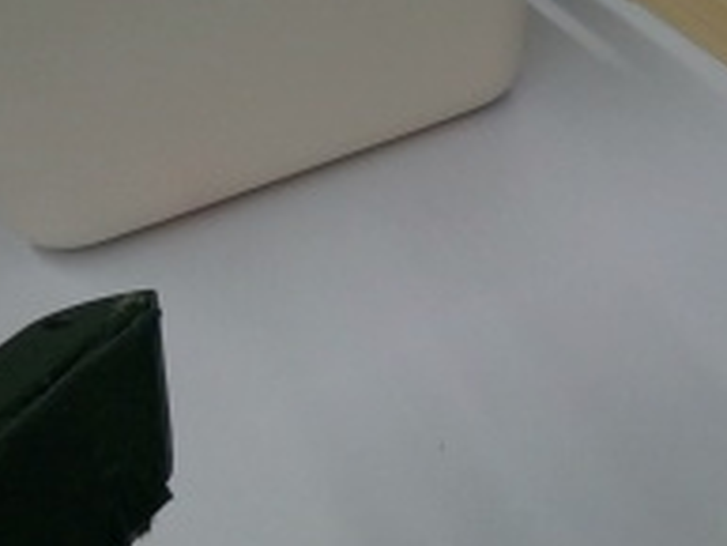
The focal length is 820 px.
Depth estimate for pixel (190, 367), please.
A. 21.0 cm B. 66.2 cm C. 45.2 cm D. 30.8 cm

D.

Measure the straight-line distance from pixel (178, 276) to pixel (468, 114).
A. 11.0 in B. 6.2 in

B.

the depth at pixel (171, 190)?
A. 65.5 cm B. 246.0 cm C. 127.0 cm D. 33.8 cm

D.

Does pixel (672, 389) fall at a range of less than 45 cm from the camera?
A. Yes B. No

A.

